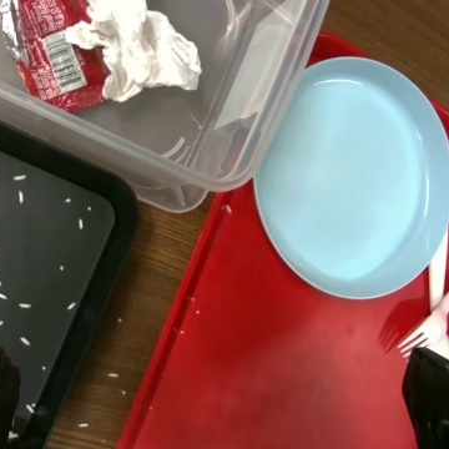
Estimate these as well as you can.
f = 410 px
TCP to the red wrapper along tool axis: 7.4in.
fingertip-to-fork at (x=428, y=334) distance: 11.7in.
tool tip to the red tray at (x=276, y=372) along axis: 6.1in.
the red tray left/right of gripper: Right.
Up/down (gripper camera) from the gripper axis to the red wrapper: Up.
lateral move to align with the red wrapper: Left by 3.5in.
